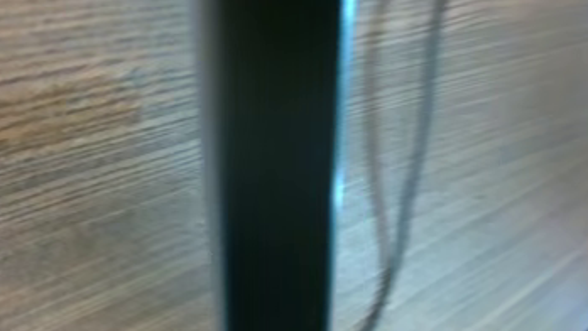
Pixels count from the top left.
the spot at column 188, row 102 vs the spot at column 19, row 53, which is further away
1: the spot at column 188, row 102
2: the spot at column 19, row 53
1

For my depth test, please say which of the spot at column 108, row 328 and the spot at column 399, row 0 is the farther object.
1: the spot at column 399, row 0
2: the spot at column 108, row 328
1

What depth would a depth sensor at the camera report for the spot at column 120, row 189?
1: 17.3 cm
2: 9.9 cm
1

At what distance from the camera does the spot at column 61, row 164 appear?
1: 6.9 cm
2: 10.5 cm
3: 15.8 cm
4: 4.6 cm
3

How far from the camera would you say the spot at column 359, row 43 is?
1: 22.0 cm
2: 15.3 cm
1

From the spot at column 61, row 164, how far is the spot at column 359, row 43?
1: 12.2 cm
2: 1.2 cm
3: 5.6 cm
4: 2.6 cm
1

Distance, the spot at column 19, row 53 to the spot at column 108, row 328?
1: 4.9 cm
2: 9.8 cm
2

